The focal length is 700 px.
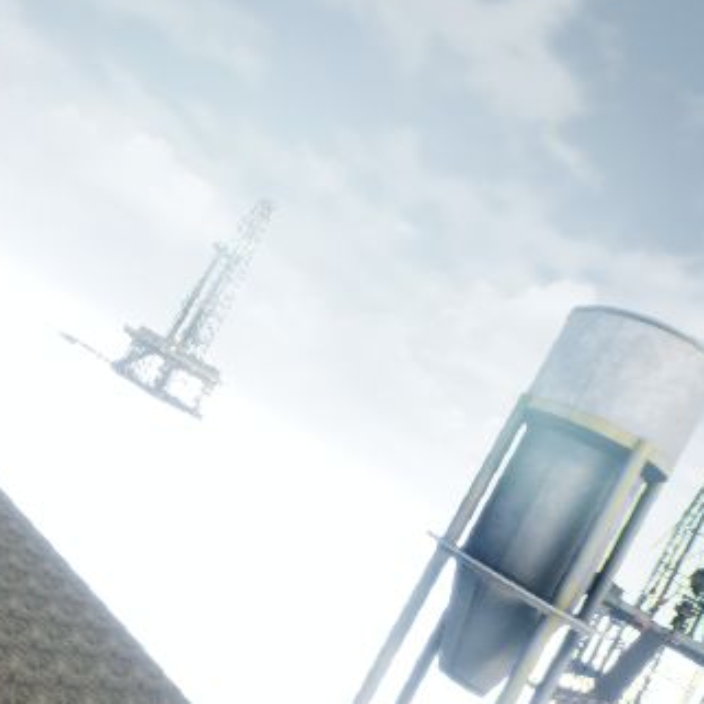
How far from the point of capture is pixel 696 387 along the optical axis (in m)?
19.1

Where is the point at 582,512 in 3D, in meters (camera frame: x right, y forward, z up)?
(5.69, 18.74, -4.11)

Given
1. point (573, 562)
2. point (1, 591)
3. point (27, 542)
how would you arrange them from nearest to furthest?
1. point (1, 591)
2. point (27, 542)
3. point (573, 562)

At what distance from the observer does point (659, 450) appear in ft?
61.7

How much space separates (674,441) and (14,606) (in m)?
16.1

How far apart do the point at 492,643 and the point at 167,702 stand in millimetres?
9115

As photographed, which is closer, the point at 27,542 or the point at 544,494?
the point at 27,542

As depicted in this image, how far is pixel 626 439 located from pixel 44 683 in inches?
567

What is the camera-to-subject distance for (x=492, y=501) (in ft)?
65.5

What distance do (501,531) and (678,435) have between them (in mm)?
5050

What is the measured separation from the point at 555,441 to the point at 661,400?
2.67 m

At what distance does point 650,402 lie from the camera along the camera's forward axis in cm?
1873

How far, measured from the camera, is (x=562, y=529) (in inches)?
734

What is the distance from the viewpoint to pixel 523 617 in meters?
18.4

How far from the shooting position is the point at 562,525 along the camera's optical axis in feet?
61.2

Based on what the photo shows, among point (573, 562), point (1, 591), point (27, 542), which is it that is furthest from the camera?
point (573, 562)

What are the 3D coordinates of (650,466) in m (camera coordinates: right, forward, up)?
(7.34, 18.87, -2.92)

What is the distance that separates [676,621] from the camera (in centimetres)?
6153

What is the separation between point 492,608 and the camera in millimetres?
18598

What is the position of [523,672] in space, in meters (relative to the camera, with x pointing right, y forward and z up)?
(4.00, 17.53, -7.76)

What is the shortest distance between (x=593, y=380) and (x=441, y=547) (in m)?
5.93

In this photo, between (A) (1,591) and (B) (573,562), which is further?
(B) (573,562)
